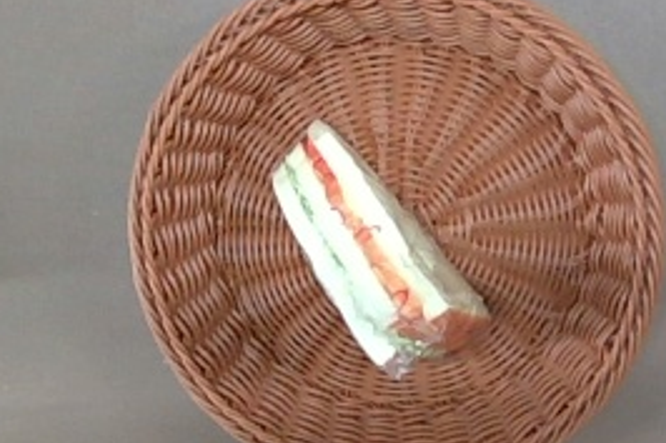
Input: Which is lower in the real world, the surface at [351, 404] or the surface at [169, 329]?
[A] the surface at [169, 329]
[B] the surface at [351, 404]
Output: B
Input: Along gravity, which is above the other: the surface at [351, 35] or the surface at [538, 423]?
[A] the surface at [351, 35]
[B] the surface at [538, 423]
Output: B
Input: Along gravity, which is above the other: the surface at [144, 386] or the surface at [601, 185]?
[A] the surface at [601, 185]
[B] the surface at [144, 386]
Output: A
